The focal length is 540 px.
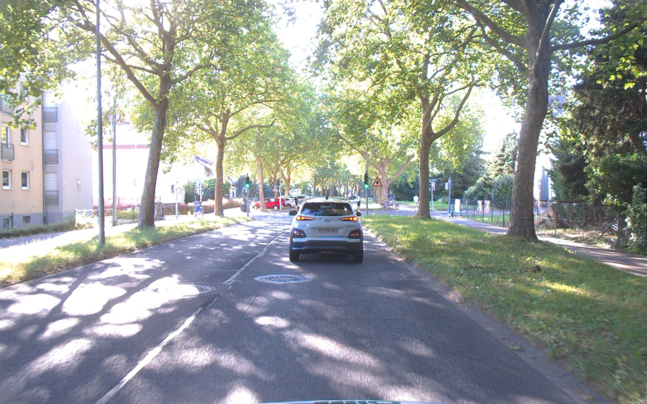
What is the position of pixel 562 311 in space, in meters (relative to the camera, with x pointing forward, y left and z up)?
(6.73, -2.89, -1.33)

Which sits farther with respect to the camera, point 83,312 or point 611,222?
point 611,222

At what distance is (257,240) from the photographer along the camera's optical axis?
1991 cm

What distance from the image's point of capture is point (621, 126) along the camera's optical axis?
23.5m

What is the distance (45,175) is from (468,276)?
35.4 metres

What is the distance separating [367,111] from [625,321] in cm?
3054

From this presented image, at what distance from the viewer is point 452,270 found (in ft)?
34.5

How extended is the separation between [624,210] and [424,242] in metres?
7.61

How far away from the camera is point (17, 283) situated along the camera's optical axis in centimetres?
970

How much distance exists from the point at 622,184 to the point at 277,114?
24861mm

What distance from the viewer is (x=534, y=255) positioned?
517 inches

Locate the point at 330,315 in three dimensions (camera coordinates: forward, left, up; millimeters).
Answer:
(7192, -20, -1480)

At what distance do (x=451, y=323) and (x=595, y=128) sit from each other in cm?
2506

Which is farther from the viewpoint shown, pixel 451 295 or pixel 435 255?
pixel 435 255

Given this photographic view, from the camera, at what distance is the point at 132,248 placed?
15759mm

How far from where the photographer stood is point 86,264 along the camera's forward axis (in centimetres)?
1253

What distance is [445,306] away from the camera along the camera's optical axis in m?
7.87

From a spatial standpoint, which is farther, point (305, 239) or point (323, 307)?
point (305, 239)

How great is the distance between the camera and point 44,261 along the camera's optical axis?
11822mm

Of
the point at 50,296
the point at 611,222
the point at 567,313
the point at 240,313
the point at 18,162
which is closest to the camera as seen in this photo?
the point at 567,313

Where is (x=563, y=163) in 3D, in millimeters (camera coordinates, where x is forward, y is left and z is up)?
(33225, -14328, 2041)

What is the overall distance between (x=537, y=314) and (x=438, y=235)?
12.9m

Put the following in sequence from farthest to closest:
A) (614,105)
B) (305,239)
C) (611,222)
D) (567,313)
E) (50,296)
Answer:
(611,222) → (614,105) → (305,239) → (50,296) → (567,313)
